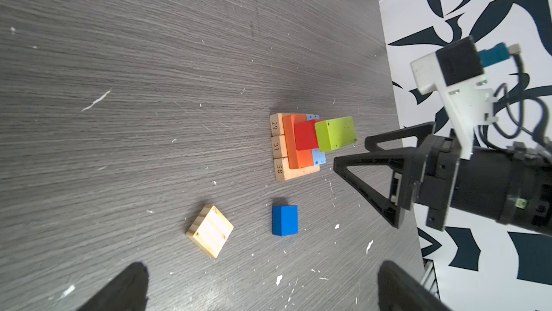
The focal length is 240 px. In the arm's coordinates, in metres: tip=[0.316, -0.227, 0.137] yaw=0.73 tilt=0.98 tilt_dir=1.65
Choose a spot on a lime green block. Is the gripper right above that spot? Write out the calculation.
Lime green block: at (335, 131)
Spot straight below the gripper: (148, 244)
Offset right in the picture ~ 0.148 m
Offset up in the picture ~ 0.097 m
Picture right, in the arm's axes = (cos(yaw), sin(yaw)) = (cos(0.73), sin(0.73)) = (0.745, 0.667)
Picture up, in the arm's axes = (-sin(yaw), cos(yaw)) = (-0.667, 0.745)
Move = offset right * picture right + offset up * picture up = 0.148 * (0.745, 0.667) + 0.097 * (-0.667, 0.745) = (0.046, 0.171) m
Goal = tip + move = (0.316, -0.227) + (0.046, 0.171) = (0.362, -0.056) m
Length of the move = sqrt(0.046**2 + 0.171**2) = 0.177 m
Lined up (within 0.02 m)? 0.177 >= 0.02, so no
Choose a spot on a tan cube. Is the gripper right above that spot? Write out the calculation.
Tan cube: at (209, 230)
Spot straight below the gripper: (148, 244)
Offset right in the picture ~ 0.045 m
Offset up in the picture ~ 0.008 m
Picture right, in the arm's axes = (cos(yaw), sin(yaw)) = (cos(0.73), sin(0.73)) = (0.745, 0.667)
Picture up, in the arm's axes = (-sin(yaw), cos(yaw)) = (-0.667, 0.745)
Move = offset right * picture right + offset up * picture up = 0.045 * (0.745, 0.667) + 0.008 * (-0.667, 0.745) = (0.028, 0.036) m
Goal = tip + move = (0.316, -0.227) + (0.028, 0.036) = (0.344, -0.191) m
Length of the move = sqrt(0.028**2 + 0.036**2) = 0.046 m
Lined up (within 0.02 m)? 0.046 >= 0.02, so no
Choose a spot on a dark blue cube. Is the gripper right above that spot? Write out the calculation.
Dark blue cube: at (285, 214)
Spot straight below the gripper: (148, 244)
Offset right in the picture ~ 0.141 m
Offset up in the picture ~ 0.019 m
Picture right, in the arm's axes = (cos(yaw), sin(yaw)) = (cos(0.73), sin(0.73)) = (0.745, 0.667)
Picture up, in the arm's axes = (-sin(yaw), cos(yaw)) = (-0.667, 0.745)
Move = offset right * picture right + offset up * picture up = 0.141 * (0.745, 0.667) + 0.019 * (-0.667, 0.745) = (0.092, 0.108) m
Goal = tip + move = (0.316, -0.227) + (0.092, 0.108) = (0.408, -0.119) m
Length of the move = sqrt(0.092**2 + 0.108**2) = 0.142 m
Lined up (within 0.02 m)? 0.142 >= 0.02, so no
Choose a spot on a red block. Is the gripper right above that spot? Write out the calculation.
Red block: at (304, 129)
Spot straight below the gripper: (148, 244)
Offset right in the picture ~ 0.139 m
Offset up in the picture ~ 0.104 m
Picture right, in the arm's axes = (cos(yaw), sin(yaw)) = (cos(0.73), sin(0.73)) = (0.745, 0.667)
Picture up, in the arm's axes = (-sin(yaw), cos(yaw)) = (-0.667, 0.745)
Move = offset right * picture right + offset up * picture up = 0.139 * (0.745, 0.667) + 0.104 * (-0.667, 0.745) = (0.034, 0.170) m
Goal = tip + move = (0.316, -0.227) + (0.034, 0.170) = (0.350, -0.057) m
Length of the move = sqrt(0.034**2 + 0.170**2) = 0.173 m
Lined up (within 0.02 m)? 0.173 >= 0.02, so no
